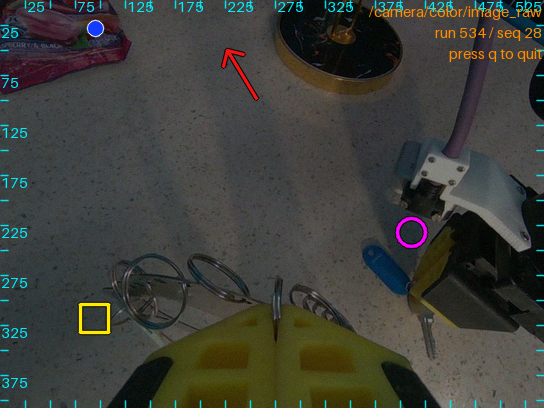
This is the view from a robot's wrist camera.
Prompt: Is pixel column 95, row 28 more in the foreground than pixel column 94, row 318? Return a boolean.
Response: False

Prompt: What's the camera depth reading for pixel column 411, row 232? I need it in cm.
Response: 30 cm.

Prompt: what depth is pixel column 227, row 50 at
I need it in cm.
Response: 38 cm.

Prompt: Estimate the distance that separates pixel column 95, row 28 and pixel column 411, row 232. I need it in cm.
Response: 37 cm.

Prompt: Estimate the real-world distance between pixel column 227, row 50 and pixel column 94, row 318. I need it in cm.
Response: 30 cm.

